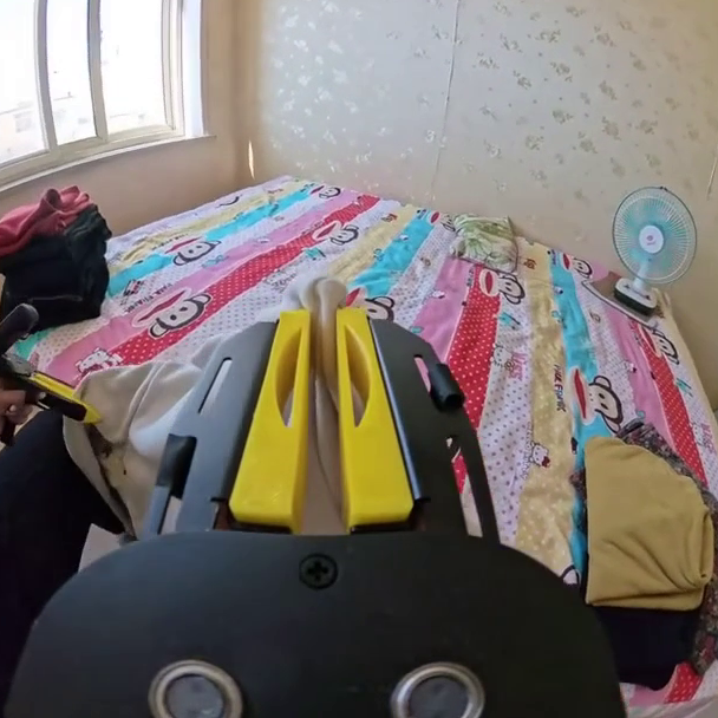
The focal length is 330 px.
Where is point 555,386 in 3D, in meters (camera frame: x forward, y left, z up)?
(0.732, -0.476, -0.077)

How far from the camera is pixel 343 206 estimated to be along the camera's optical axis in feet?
4.802

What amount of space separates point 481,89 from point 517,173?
413mm

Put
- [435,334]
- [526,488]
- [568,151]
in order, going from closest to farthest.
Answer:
[526,488] < [435,334] < [568,151]

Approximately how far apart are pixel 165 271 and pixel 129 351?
0.384 metres

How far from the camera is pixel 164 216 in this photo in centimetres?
151.3

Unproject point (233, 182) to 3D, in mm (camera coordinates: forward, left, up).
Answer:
(1834, 803, 1134)

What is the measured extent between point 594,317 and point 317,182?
1.555 metres

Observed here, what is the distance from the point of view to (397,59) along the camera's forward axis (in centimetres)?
114.0

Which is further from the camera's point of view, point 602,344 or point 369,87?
point 369,87

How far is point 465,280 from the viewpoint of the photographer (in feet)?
3.523

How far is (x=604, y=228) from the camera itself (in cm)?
121.5

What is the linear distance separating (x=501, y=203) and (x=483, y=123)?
38.3cm

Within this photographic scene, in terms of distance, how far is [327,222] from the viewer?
1300mm

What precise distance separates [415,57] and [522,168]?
0.714 meters

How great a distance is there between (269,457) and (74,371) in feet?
2.519

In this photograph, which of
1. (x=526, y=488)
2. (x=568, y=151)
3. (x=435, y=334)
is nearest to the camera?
(x=526, y=488)

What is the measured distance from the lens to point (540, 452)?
591 mm

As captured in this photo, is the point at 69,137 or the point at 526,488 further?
the point at 69,137

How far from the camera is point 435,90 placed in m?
1.178

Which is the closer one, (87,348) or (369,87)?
(87,348)

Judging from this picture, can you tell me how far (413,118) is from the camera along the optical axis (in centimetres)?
130.4

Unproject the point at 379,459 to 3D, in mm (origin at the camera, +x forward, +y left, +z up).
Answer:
(73, -5, -22)
